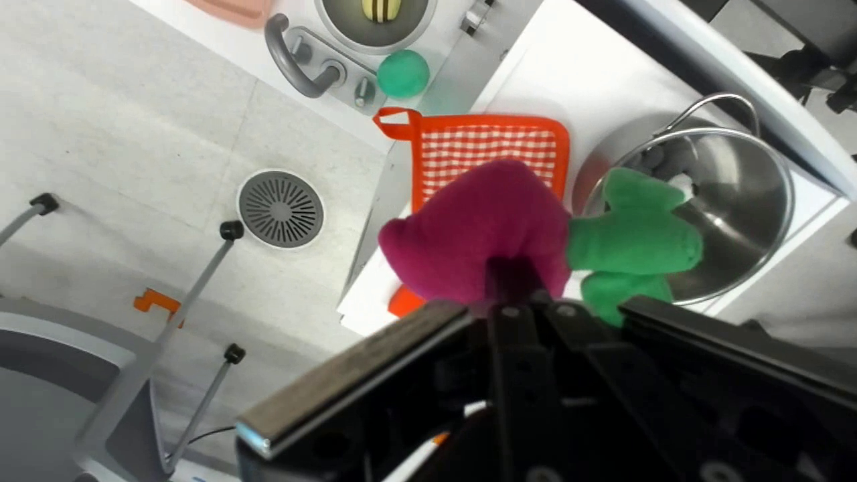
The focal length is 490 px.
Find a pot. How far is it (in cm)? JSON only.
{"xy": [739, 208], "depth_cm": 32.4}
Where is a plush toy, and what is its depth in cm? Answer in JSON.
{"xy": [495, 216], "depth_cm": 16.3}
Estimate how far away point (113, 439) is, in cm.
97.8
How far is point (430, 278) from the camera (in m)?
0.171
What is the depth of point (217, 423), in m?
1.857
